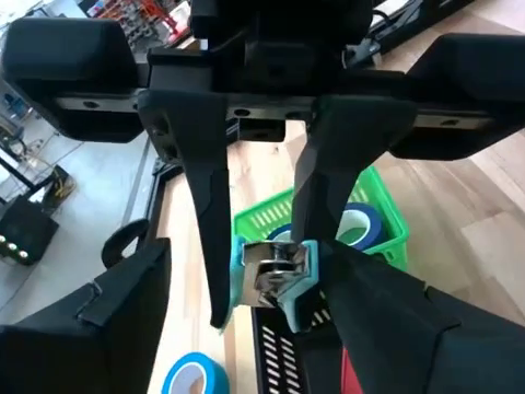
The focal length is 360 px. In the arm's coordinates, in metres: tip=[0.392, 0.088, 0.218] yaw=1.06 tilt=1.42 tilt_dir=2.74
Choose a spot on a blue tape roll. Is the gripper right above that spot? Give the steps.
Blue tape roll: pixel (196, 367)
Where the gripper would land: (263, 274)
Error right in the picture ~ -0.161 m
Error up in the picture ~ 0.119 m (as if seen from straight overhead; perspective puts the point's pixel below the landing spot)
Picture right, in the arm's axes = (cos(yaw), sin(yaw)) = (cos(1.06), sin(1.06)) = (0.489, 0.872)
Picture up, in the arm's axes = (-sin(yaw), cos(yaw)) = (-0.872, 0.489)
Move = error right * picture right + error up * picture up = -0.161 * (0.489, 0.872) + 0.119 * (-0.872, 0.489) = (-0.182, -0.082) m
New position = tip + move = (0.392, 0.088) + (-0.182, -0.082) = (0.210, 0.006) m
Length of the move = sqrt((-0.182)**2 + (-0.082)**2) = 0.200 m
Lined up (within 0.02 m)? 0.200 >= 0.02, so no
